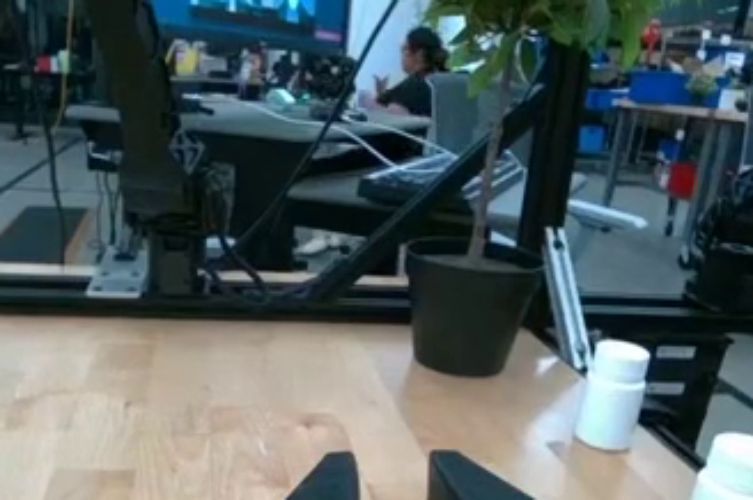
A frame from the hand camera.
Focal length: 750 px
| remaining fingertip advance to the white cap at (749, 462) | 0.237 meters. |
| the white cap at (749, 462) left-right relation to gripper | Right. |
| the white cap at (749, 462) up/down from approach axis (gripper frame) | 0.128 meters down. |
